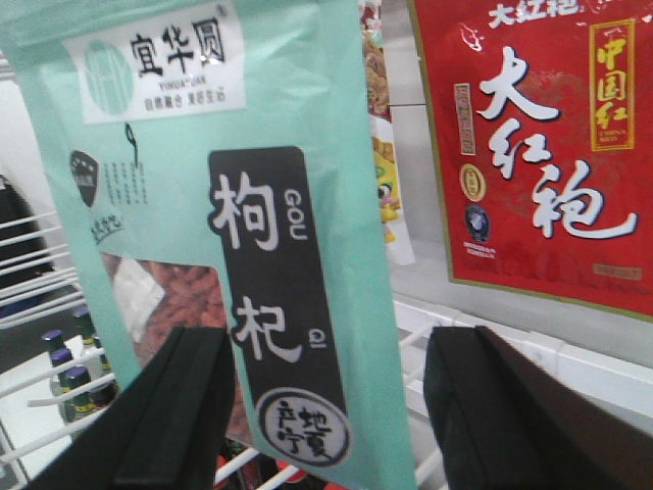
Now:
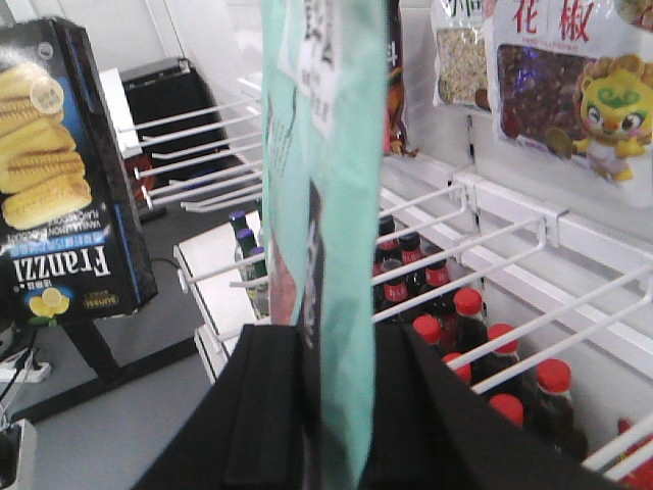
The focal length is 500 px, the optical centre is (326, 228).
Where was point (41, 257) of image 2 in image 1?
out of view
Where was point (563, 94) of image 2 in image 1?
hidden
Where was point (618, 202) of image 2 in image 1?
[403, 272]
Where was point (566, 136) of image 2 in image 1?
hidden
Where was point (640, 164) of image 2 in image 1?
[399, 229]
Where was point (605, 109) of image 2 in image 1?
hidden
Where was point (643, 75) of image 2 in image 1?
[385, 154]
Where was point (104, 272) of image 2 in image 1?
out of view
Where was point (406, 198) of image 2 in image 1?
hidden
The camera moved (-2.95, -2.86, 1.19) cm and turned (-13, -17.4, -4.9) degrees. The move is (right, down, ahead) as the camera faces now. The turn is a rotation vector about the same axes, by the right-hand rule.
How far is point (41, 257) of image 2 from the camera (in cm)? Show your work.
In image 1: out of view, so can't triangulate
Estimated depth ≈ 32.4 cm
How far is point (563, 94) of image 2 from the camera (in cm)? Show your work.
In image 1: hidden, so can't triangulate
Estimated depth ≈ 31.5 cm
